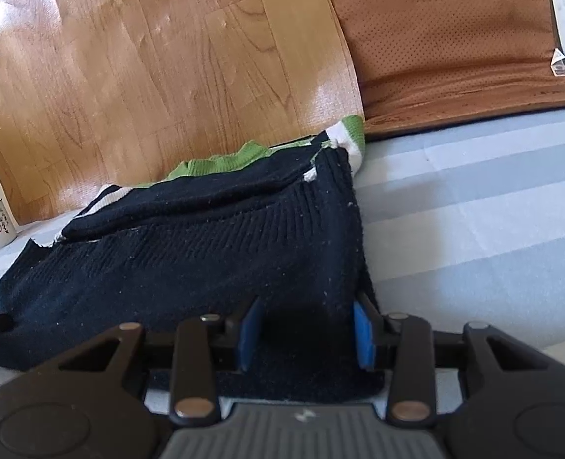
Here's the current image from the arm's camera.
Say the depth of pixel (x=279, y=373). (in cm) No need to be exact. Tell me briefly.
From the viewpoint of this photo, pixel (x=279, y=373) is 13 cm away.
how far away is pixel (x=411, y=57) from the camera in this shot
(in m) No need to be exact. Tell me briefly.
The depth of pixel (x=411, y=57) is 0.49 m.
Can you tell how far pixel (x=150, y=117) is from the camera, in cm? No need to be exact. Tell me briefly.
Measured from the camera, pixel (x=150, y=117) is 50 cm away.
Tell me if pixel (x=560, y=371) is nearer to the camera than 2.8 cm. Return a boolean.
false
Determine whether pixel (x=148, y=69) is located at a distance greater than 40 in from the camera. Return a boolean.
false
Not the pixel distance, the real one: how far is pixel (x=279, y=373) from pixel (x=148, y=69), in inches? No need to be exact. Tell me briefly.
Taking depth into account, pixel (x=279, y=373) and pixel (x=148, y=69) are 19 in apart.
